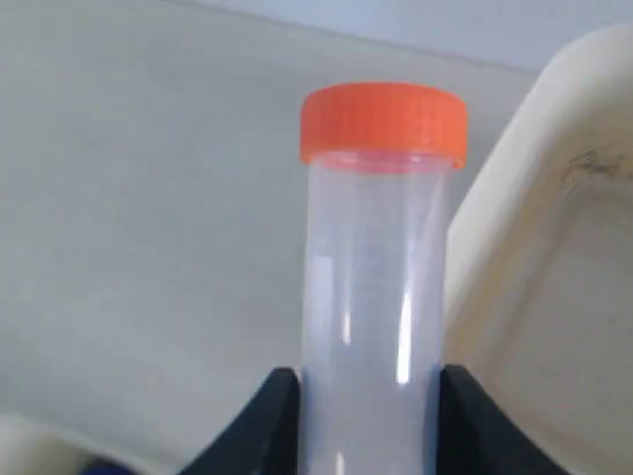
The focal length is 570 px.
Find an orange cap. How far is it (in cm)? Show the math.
Location: (406, 117)
Edges: (301, 121), (466, 126)
Span in pixels = √((466 − 301)² + (126 − 121)²) = 165 px
Actual span ≈ 3.1 cm
Distance = focal length × actual span / span in pixels = 570 × 3.1 / 165 = 10.7 cm
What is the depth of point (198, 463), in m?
0.080
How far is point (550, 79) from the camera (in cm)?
32.0
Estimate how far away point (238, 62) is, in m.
0.565
